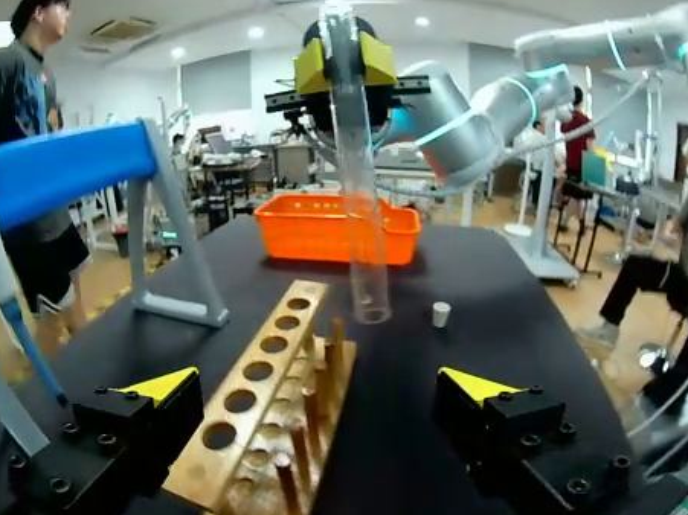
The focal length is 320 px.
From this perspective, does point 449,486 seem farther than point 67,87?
No

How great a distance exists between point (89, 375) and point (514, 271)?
67.5 centimetres

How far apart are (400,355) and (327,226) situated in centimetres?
26.9

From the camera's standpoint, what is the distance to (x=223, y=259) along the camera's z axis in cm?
58.7

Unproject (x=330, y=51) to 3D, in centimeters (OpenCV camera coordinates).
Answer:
(-0.5, -11.3, 15.1)

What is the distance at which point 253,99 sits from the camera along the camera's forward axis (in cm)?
504.6

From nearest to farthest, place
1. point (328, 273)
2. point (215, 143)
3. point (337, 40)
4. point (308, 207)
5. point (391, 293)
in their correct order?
point (337, 40)
point (391, 293)
point (328, 273)
point (308, 207)
point (215, 143)

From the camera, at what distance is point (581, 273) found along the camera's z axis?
2.131 metres

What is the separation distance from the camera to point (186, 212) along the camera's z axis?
0.353m

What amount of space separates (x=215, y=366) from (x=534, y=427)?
13.08 inches

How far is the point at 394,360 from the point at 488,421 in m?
0.283

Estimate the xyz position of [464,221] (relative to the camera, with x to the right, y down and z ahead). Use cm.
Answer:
(74.0, -21.6, 188.4)

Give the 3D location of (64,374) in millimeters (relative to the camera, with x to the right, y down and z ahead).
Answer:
(-338, 147, 268)

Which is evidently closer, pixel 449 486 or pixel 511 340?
pixel 449 486

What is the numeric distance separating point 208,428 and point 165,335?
25.5 cm

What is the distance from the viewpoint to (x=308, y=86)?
0.178 meters

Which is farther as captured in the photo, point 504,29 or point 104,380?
point 504,29

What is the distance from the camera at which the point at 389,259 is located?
56.0 cm

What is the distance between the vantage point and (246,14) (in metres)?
3.045

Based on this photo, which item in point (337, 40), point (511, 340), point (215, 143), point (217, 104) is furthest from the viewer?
point (217, 104)

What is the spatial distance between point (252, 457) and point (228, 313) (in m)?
0.245

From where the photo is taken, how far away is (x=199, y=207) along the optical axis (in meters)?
2.706

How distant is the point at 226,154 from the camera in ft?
7.927
